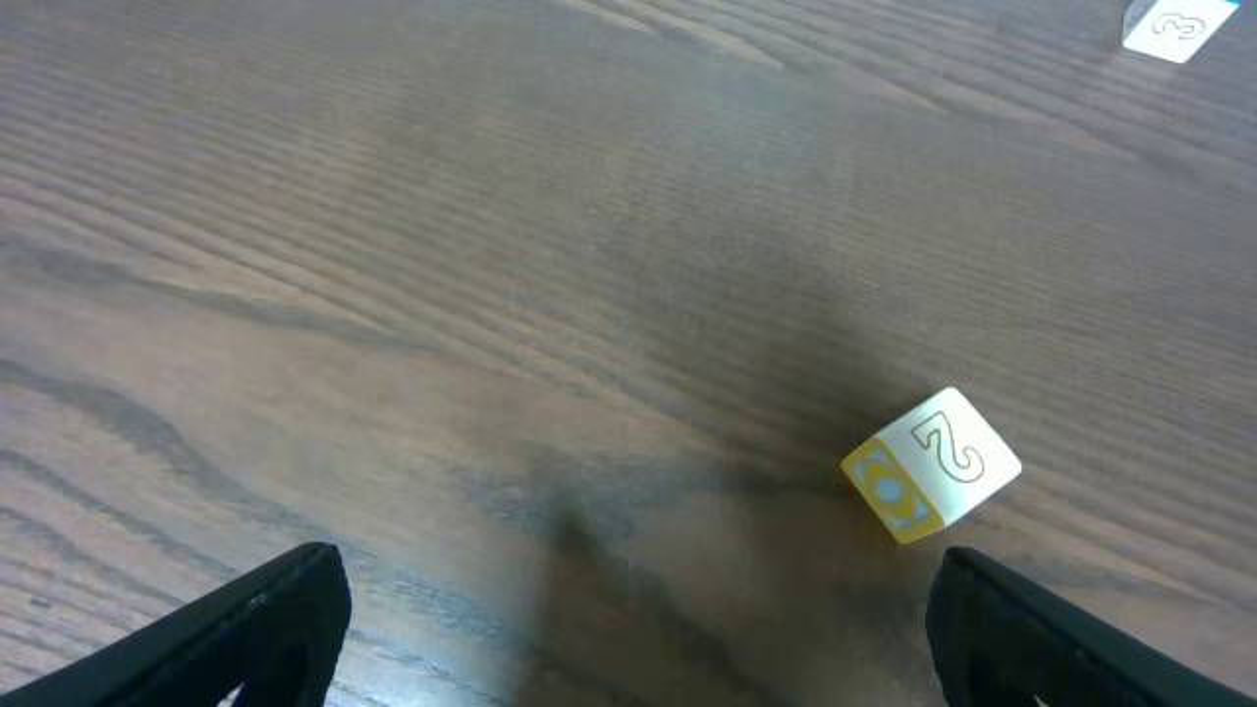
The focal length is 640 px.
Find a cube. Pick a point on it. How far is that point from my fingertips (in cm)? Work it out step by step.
Where the fingertips would meet: pixel (626, 579), depth ≈ 9.5 cm
Cube: pixel (935, 462), depth ≈ 17.1 cm
Forward = object depth - fingertip depth = 17.1 - 9.5 = 7.6 cm
Right of the fingertips ≈ 8.3 cm
Down from the fingertips ≈ -0.4 cm
Straight-line distance = √(forward² + right² + down²) = √(7.6² + 8.3² + (-0.4)²) = 11.3 cm
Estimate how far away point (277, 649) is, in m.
0.080
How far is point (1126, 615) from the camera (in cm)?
18.7
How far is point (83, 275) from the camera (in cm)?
22.0
